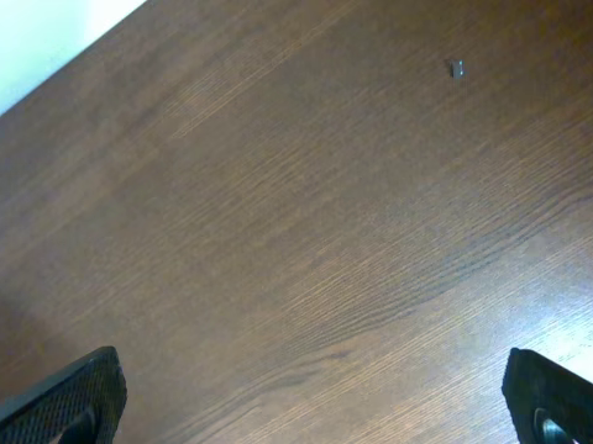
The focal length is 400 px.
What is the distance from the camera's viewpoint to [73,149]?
1.466 ft

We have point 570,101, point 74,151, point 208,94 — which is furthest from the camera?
point 74,151

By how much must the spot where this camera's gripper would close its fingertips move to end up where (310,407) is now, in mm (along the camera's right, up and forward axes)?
(9, -146, 293)

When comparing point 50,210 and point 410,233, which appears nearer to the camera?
point 410,233

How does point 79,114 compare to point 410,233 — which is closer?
point 410,233

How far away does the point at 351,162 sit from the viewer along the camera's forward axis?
1.274 ft

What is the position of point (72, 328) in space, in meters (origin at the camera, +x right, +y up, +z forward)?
(-0.240, -0.115, 0.440)

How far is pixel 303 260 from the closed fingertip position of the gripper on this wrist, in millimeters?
299

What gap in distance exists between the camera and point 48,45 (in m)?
0.420

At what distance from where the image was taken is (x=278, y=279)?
0.398 meters

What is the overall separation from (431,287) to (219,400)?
23.8cm

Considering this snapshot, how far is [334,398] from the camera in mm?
384

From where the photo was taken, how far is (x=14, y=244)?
457 millimetres

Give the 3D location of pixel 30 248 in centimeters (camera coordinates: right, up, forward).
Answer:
(-29.2, -2.9, 45.4)

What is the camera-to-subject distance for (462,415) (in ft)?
1.186

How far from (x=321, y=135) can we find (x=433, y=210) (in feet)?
0.426

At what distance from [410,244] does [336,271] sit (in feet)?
0.247

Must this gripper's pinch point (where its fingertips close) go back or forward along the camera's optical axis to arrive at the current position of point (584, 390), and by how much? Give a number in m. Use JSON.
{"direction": "back", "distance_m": 0.027}

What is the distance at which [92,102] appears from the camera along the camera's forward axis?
44.5 centimetres

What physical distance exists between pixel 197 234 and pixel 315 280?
0.428ft

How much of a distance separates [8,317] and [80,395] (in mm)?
472

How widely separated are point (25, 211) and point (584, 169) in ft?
1.879

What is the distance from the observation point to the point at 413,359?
371mm

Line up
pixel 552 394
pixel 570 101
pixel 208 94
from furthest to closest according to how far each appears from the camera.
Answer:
pixel 208 94, pixel 570 101, pixel 552 394

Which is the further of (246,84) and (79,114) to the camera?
(79,114)

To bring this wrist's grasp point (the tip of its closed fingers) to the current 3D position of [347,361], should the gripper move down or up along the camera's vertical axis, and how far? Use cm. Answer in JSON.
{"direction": "down", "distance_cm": 10.0}

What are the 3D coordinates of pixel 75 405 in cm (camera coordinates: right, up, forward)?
(-4.2, -3.5, 7.8)
